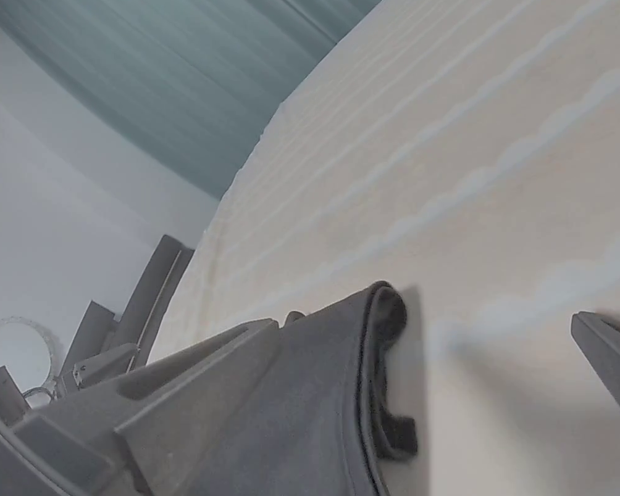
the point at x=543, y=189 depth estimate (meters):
0.111
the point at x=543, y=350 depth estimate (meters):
0.091
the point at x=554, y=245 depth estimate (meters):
0.099
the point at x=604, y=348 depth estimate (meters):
0.060
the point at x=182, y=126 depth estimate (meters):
2.084
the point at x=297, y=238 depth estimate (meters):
0.342
